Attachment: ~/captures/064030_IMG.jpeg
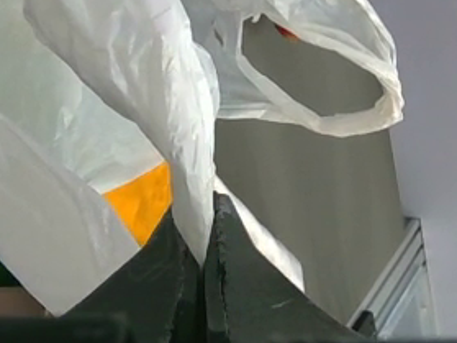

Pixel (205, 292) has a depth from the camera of 0.094 meters.
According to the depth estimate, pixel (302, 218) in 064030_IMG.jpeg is 0.697 meters from the camera.
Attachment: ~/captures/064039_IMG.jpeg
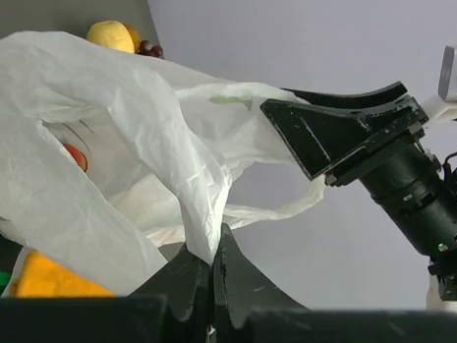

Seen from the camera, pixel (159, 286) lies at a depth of 0.086 meters.
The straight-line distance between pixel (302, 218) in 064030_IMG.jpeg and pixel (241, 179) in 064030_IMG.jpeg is 0.125 meters.
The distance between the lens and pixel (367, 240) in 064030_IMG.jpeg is 0.845 meters.
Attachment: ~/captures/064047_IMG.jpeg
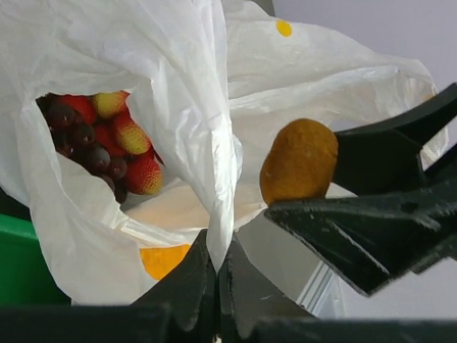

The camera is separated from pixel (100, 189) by 0.277 meters.
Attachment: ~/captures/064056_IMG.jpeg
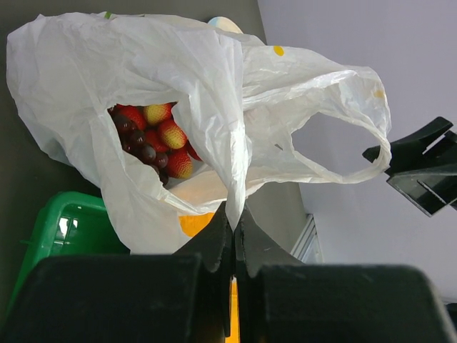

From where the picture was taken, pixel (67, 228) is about 0.301 meters away.
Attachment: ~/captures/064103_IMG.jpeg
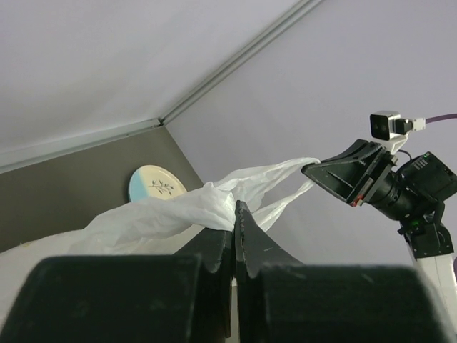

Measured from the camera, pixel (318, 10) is 0.716 meters away.
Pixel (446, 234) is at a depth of 0.439 meters.
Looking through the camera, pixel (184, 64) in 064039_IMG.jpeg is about 0.877 meters away.
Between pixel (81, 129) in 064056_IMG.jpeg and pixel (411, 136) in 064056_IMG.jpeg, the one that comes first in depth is pixel (81, 129) in 064056_IMG.jpeg.
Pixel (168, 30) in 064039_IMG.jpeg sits 0.866 meters from the camera.
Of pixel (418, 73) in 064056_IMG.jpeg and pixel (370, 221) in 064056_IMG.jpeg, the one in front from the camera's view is pixel (418, 73) in 064056_IMG.jpeg.
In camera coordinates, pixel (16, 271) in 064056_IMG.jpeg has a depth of 0.263 meters.
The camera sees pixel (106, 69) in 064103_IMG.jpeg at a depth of 0.432 meters.
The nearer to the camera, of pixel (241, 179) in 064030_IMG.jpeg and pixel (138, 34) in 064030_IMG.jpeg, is pixel (138, 34) in 064030_IMG.jpeg.
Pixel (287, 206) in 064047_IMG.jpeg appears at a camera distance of 0.231 meters.
